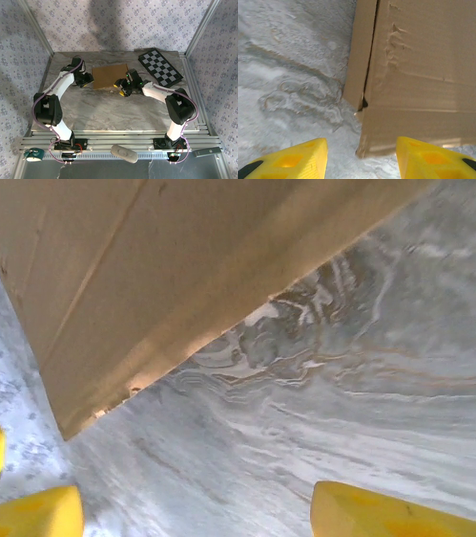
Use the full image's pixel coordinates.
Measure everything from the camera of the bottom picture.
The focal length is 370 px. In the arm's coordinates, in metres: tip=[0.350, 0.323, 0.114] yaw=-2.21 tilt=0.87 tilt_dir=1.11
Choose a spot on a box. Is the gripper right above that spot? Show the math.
Box: pixel (173, 246)
Going straight down, the gripper lands at: (376, 364)
Offset right in the image ≈ -0.037 m
Offset up in the image ≈ 0.052 m
Image right, in the arm's axes = (cos(yaw), sin(yaw)) = (cos(-2.21), sin(-2.21)) = (-0.597, -0.803)
Image up, in the arm's axes = (-sin(yaw), cos(yaw)) = (0.803, -0.597)
Move = offset right * image right + offset up * image up = -0.037 * (-0.597, -0.803) + 0.052 * (0.803, -0.597) = (0.064, -0.001) m
Target = tip + move = (0.350, 0.323) + (0.064, -0.001) = (0.414, 0.322) m
Distance to move = sqrt(0.064^2 + (-0.001)^2) = 0.064 m
Lined up (within 0.02 m)? 0.064 >= 0.02, so no
